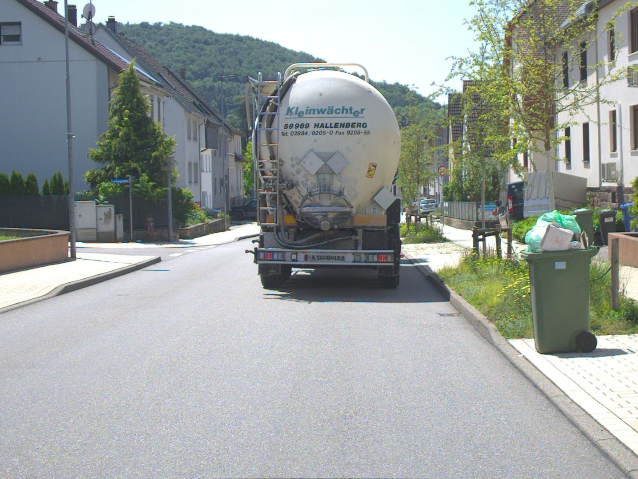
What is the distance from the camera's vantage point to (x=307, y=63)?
74.6ft

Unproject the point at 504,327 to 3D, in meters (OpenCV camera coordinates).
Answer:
(2.15, 1.02, 15.92)

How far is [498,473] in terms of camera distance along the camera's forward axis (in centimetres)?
803

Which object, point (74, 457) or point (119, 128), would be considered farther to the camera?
point (119, 128)

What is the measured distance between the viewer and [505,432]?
369 inches

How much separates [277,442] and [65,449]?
4.53ft

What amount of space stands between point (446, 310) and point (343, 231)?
538cm

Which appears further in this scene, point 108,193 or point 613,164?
point 108,193

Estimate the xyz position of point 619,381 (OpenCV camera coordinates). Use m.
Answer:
(2.53, 1.18, 11.49)

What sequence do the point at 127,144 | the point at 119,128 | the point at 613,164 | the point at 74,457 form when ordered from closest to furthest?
1. the point at 74,457
2. the point at 613,164
3. the point at 127,144
4. the point at 119,128

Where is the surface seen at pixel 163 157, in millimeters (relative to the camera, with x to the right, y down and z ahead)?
(-5933, -3089, 51965)

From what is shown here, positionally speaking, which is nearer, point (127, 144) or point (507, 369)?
point (507, 369)

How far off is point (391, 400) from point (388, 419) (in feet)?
3.27

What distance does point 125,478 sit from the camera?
25.4 feet

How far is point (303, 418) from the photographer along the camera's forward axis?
10.00m

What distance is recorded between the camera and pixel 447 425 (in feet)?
31.7

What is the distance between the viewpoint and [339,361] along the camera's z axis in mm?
13458

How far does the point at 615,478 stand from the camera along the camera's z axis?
7.82 meters

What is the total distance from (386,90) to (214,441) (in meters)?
14.1

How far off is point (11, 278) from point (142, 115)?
2793 cm

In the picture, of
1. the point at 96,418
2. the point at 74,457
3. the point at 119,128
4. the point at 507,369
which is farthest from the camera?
the point at 119,128

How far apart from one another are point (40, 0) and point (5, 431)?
163ft

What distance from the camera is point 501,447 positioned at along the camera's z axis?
8767 millimetres
